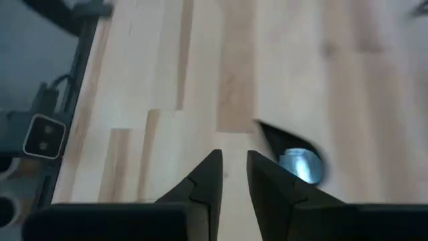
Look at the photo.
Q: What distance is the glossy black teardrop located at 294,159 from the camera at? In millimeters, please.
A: 244mm
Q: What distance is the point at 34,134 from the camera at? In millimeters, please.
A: 228mm
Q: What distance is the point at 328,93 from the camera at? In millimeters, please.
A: 267mm
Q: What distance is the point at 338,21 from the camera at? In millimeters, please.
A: 296mm
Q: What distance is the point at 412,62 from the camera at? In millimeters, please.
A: 270mm
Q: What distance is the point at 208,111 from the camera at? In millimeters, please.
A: 274mm
